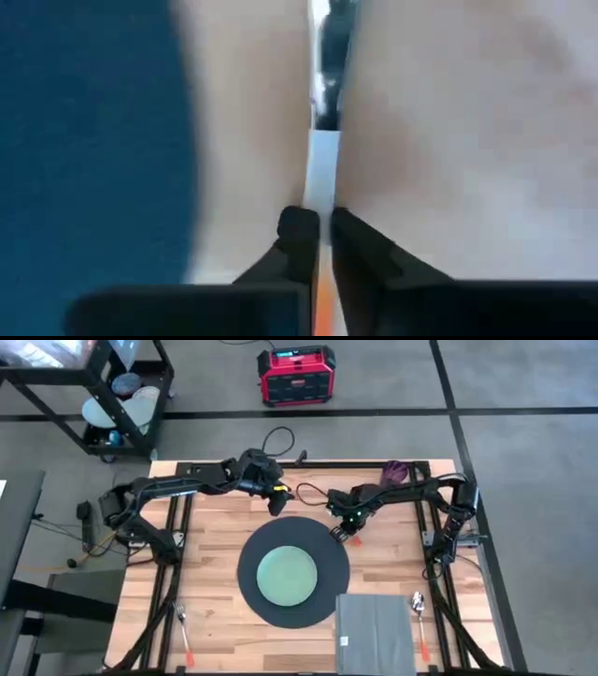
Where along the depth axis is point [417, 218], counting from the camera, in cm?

9.3 centimeters

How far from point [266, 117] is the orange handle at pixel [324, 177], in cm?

2.6 centimeters

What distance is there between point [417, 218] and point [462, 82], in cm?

4.1 centimeters

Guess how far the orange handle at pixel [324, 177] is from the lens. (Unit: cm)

9.4 centimeters

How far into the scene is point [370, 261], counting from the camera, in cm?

6.6 centimeters

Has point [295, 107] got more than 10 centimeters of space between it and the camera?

nope

